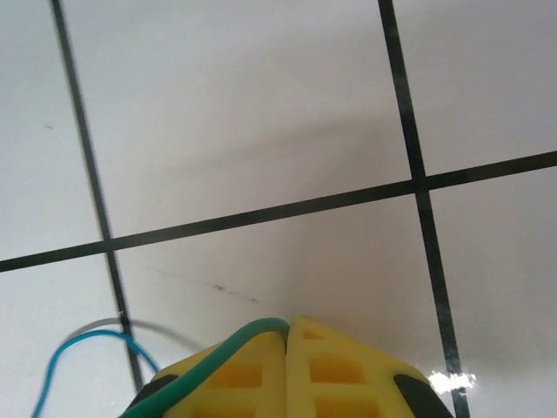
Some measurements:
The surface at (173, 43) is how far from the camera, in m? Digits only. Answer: 0.105
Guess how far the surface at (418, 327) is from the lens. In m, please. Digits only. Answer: 0.100
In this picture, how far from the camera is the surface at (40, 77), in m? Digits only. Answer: 0.113
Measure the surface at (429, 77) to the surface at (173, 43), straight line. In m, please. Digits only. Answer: 0.076
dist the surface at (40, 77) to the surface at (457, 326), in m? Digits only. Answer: 0.153
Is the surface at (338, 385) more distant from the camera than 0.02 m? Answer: yes
